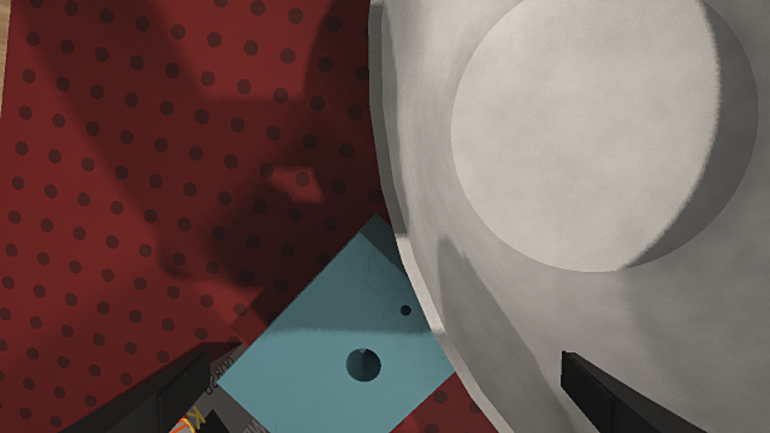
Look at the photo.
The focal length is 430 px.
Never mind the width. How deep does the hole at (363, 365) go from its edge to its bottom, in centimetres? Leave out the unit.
2.7

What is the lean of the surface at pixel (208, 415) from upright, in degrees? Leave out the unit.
0

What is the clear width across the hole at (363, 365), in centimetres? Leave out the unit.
1.7

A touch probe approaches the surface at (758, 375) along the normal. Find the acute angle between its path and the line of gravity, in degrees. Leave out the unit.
85

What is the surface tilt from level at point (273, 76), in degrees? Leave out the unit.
0

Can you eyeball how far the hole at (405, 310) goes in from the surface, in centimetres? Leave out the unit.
0.8

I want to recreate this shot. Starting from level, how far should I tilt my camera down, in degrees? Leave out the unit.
81

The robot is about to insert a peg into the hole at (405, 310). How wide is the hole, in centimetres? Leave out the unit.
0.5

